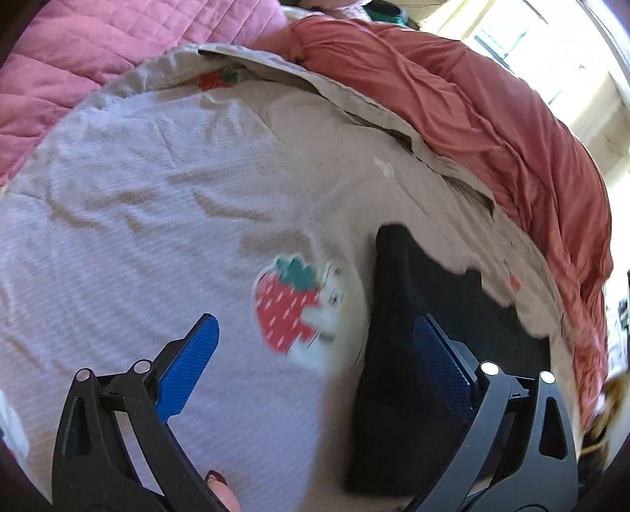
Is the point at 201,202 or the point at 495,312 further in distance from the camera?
the point at 495,312

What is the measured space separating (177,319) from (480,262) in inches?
14.45

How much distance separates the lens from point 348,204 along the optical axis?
230 mm

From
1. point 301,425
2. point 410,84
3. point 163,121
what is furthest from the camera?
point 410,84

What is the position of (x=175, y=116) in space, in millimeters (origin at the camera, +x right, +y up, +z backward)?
(-144, 139, -193)

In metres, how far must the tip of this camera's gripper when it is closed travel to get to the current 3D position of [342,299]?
0.056

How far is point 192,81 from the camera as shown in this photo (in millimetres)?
225

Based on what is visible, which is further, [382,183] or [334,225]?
[382,183]

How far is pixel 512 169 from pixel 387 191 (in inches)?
15.58

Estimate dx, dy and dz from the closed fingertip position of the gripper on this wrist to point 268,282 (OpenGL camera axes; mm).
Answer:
(-32, 14, -34)

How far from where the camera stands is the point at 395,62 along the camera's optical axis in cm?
34.3

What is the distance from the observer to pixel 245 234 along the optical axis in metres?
0.173

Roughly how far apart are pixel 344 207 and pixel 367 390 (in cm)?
16.0

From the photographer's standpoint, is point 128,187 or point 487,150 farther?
point 487,150

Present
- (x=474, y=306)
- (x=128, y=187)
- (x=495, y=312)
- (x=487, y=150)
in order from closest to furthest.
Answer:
(x=128, y=187), (x=474, y=306), (x=495, y=312), (x=487, y=150)

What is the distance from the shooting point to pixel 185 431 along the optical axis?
0.090 metres

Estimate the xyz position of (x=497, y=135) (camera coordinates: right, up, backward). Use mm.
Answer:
(397, 251, -370)

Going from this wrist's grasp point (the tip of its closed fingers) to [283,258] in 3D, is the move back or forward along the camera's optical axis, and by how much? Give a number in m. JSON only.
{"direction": "forward", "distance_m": 0.047}

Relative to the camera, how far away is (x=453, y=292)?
0.203 meters

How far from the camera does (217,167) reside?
0.618ft

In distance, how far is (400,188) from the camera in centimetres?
29.3

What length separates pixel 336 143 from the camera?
0.277m

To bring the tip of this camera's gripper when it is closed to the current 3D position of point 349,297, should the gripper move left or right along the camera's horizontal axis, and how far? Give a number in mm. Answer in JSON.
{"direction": "right", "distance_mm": 27}

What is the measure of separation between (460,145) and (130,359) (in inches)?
21.54

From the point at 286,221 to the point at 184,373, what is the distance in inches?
5.48

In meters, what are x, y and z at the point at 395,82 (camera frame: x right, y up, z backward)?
(0.148, 0.310, -0.351)

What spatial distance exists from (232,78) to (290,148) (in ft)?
0.506
